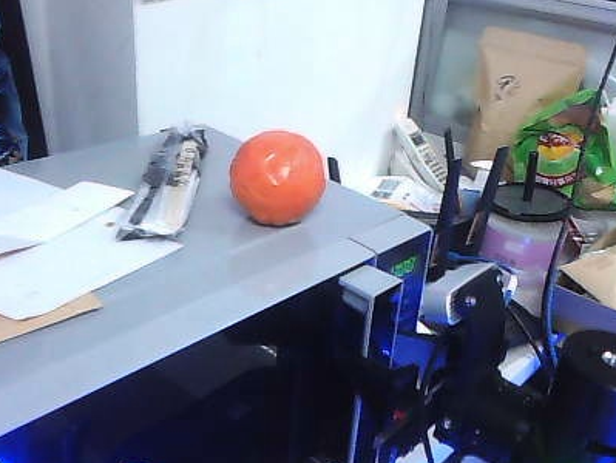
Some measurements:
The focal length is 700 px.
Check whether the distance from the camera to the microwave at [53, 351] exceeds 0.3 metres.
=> yes
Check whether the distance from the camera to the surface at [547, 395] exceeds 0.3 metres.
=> yes
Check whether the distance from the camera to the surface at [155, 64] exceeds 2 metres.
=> no
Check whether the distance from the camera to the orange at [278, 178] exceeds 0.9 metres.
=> no
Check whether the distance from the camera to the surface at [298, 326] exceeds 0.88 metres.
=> no
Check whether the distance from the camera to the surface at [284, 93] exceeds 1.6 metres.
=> no
